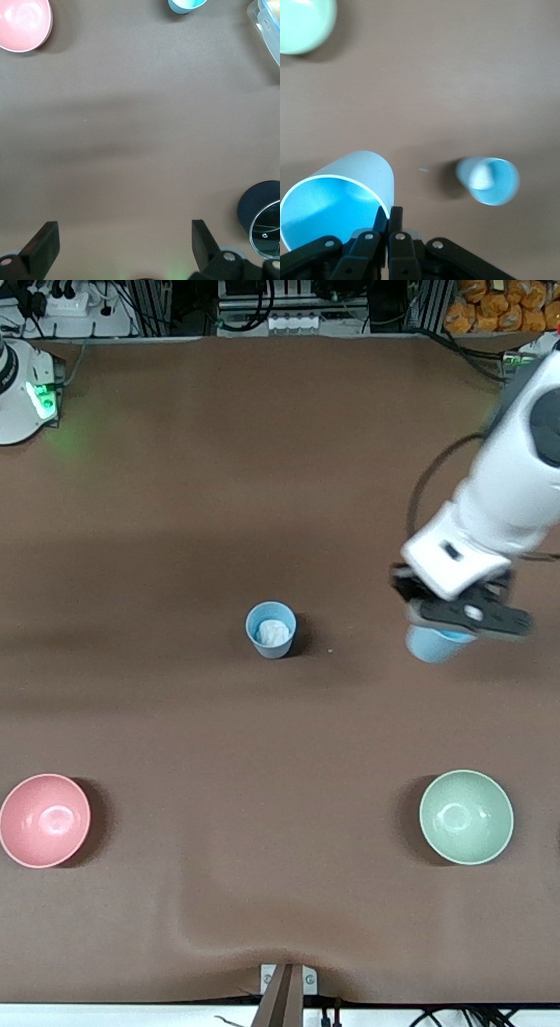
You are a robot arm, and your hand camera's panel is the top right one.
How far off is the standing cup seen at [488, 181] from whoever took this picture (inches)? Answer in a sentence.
From the lens, the standing cup seen at [488, 181] is about 16.3in away.
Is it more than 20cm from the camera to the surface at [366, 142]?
Yes
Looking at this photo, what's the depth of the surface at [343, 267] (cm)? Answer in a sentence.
Along the camera's viewing axis, the surface at [343, 267] is 8.7cm out.
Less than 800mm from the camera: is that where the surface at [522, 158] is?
Yes
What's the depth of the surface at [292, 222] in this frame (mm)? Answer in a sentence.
The range from the camera to the surface at [292, 222] is 148mm.
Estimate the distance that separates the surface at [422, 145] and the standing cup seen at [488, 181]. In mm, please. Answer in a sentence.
The segment joining the surface at [422, 145] and the standing cup seen at [488, 181] has a length of 136mm.
